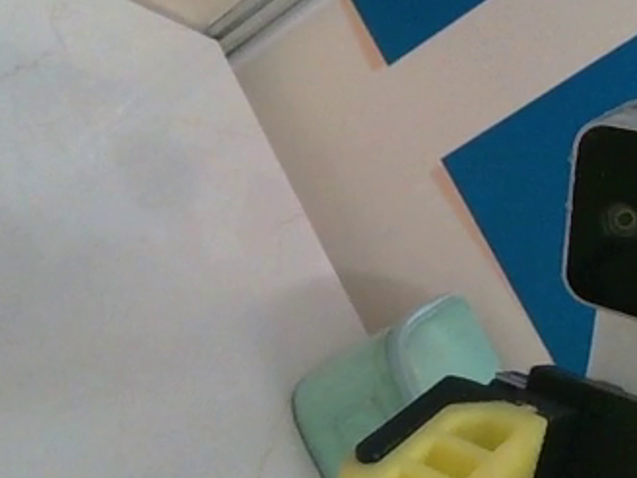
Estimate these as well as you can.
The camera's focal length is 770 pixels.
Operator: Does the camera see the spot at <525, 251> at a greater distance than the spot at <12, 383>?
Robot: yes
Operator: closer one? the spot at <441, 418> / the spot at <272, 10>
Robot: the spot at <441, 418>
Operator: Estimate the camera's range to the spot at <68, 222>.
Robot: about 45.5 centimetres
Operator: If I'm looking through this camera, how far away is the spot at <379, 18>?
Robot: about 77.4 centimetres
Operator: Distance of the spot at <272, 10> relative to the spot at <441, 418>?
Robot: about 70.6 centimetres
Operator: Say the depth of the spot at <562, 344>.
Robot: about 68.5 centimetres
